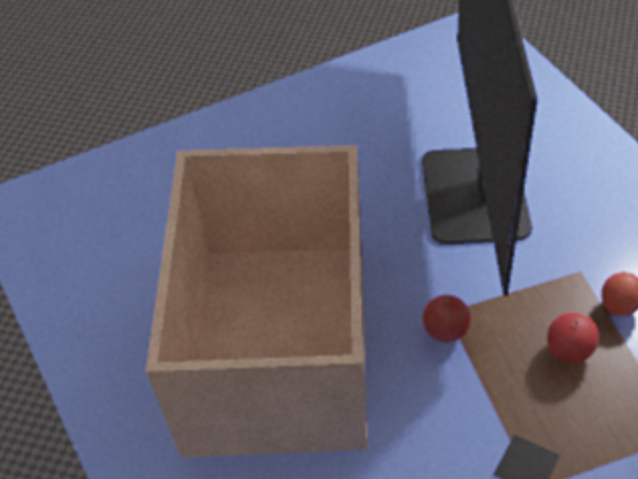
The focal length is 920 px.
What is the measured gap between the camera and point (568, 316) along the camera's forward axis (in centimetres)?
132.0

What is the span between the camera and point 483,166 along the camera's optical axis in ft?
4.714

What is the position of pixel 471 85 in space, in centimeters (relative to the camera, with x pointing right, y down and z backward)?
(25.2, -25.4, -152.8)

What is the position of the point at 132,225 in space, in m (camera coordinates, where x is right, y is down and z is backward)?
(-0.309, -0.022, -1.587)

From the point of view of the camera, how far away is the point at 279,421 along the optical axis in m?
1.218

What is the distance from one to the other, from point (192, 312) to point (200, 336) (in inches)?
2.62

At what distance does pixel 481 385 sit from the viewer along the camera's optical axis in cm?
133.2

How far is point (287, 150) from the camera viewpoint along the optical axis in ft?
4.473

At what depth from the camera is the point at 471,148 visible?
1.644 metres

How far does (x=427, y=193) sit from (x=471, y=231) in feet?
0.374

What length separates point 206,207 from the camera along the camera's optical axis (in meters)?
1.448

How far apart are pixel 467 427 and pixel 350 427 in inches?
7.05

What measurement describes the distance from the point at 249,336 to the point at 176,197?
0.246 meters

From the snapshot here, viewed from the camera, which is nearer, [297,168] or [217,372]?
[217,372]

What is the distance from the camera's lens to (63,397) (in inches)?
54.04
